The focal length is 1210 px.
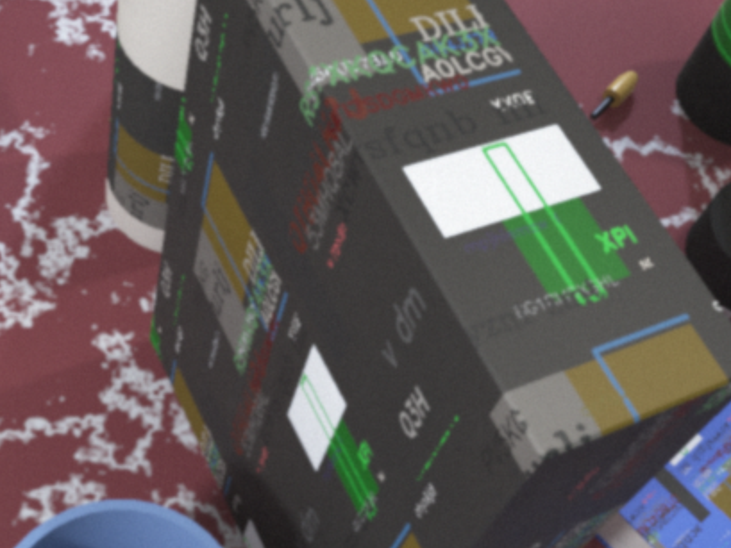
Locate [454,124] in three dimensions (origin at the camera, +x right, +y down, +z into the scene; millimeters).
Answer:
(20, -33, 270)

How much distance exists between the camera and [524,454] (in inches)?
9.19

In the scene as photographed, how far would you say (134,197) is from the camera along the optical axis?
464mm

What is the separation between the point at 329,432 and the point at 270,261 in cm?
4.9

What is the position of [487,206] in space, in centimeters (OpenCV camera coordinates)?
(2.6, -1.4, 25.9)

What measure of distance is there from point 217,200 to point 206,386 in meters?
0.09

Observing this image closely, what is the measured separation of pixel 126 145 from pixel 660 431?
25.6 cm

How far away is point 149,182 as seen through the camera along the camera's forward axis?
0.45 m

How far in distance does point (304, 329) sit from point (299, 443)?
0.147 ft

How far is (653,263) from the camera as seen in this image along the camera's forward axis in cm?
26.0

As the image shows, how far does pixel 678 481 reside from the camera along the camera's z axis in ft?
1.48

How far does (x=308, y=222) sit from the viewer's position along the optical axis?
0.969 feet

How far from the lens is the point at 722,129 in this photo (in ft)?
1.92

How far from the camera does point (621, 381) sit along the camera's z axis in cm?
24.1

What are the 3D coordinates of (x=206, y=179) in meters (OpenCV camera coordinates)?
(-0.046, -0.027, 0.353)

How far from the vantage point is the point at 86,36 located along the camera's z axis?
54.1 cm
